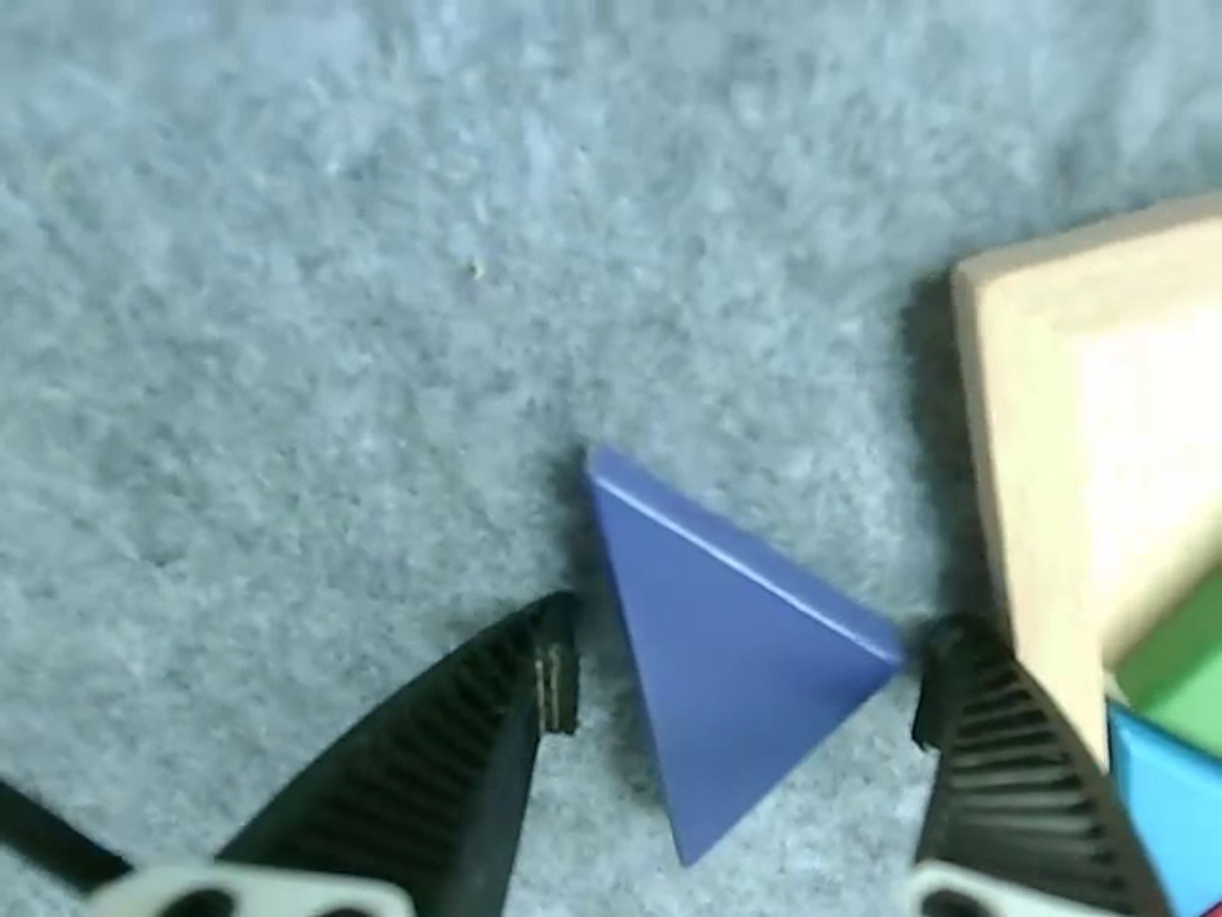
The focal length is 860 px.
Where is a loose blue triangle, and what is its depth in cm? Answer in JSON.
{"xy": [737, 642], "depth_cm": 10.6}
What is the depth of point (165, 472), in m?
0.108
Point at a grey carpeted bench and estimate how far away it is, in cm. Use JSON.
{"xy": [289, 285], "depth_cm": 9.7}
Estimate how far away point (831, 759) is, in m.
0.125
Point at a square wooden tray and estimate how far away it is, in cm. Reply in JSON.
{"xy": [1070, 419], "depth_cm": 9.3}
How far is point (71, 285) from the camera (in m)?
0.098
